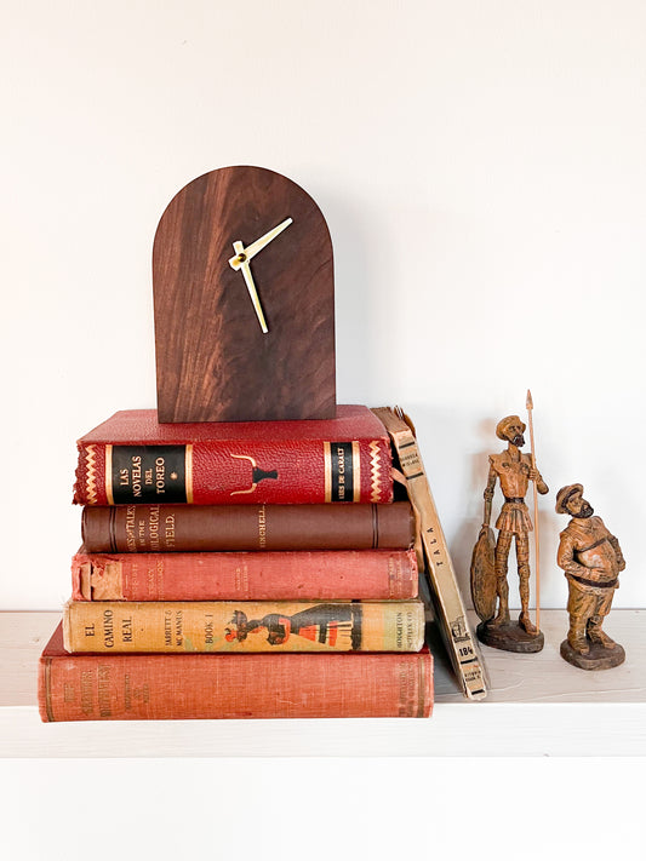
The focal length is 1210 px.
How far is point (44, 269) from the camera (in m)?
0.806
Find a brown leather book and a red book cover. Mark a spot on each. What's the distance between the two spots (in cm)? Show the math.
Brown leather book: at (245, 528), depth ≈ 68.7 cm
Red book cover: at (232, 684), depth ≈ 68.1 cm
Offset in the image plane ≈ 8.8 cm
Depth offset = 68.7 - 68.1 = 0.6 cm
Total distance = √(offset in the image plane² + depth offset²) = √(8.8² + 0.6²) = 8.8 cm
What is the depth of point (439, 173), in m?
0.800
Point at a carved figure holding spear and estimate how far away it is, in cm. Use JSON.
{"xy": [501, 547], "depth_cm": 77.6}
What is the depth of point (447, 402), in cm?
82.6
